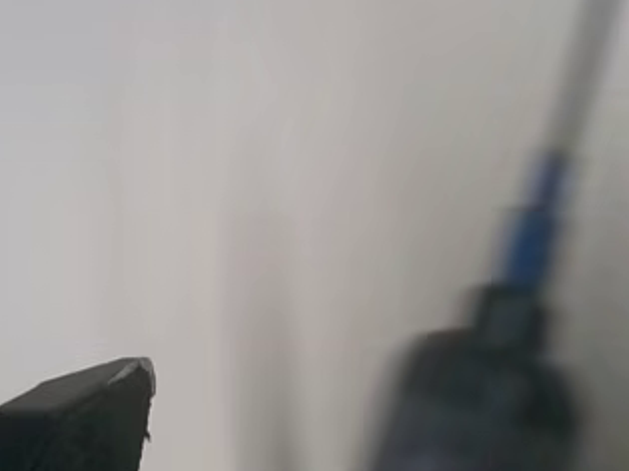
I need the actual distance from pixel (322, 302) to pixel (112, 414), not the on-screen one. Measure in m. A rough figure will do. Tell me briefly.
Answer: About 0.10 m apart.
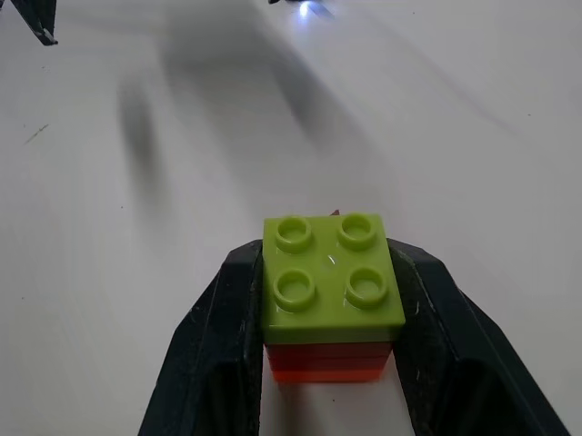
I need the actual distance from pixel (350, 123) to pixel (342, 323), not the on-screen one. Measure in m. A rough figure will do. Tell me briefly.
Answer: About 0.13 m apart.
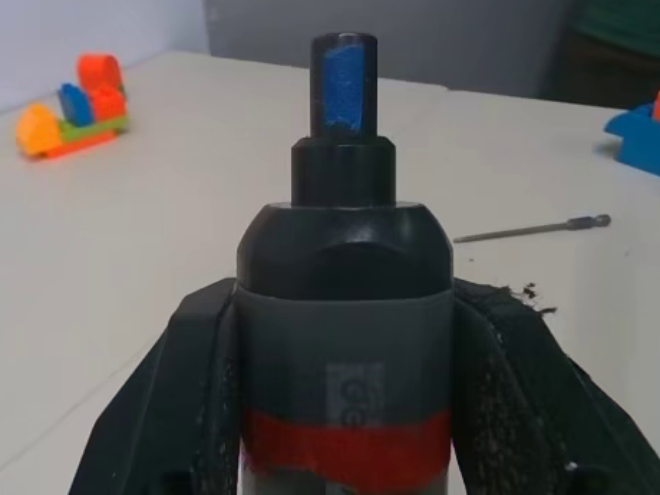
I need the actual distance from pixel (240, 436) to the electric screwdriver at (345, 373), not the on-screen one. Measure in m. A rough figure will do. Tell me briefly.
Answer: About 0.02 m apart.
